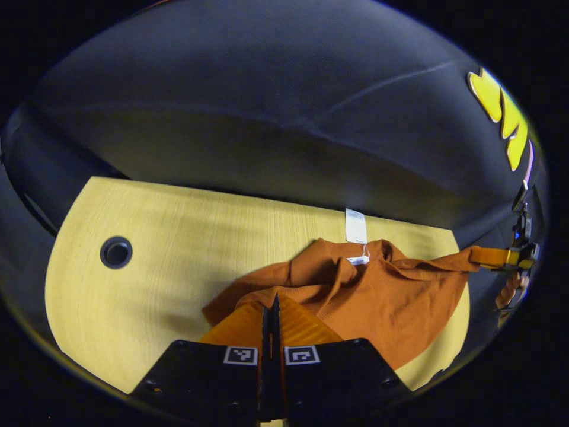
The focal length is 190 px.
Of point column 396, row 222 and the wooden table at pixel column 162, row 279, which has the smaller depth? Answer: Should be the wooden table at pixel column 162, row 279.
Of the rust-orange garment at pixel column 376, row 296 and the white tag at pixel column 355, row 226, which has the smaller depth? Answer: Should be the rust-orange garment.
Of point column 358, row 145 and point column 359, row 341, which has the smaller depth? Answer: Should be point column 359, row 341.
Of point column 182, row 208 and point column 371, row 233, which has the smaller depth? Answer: Should be point column 182, row 208.
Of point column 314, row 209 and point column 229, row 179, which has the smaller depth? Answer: Should be point column 229, row 179.
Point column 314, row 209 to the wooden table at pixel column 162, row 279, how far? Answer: Around 27.5 centimetres.
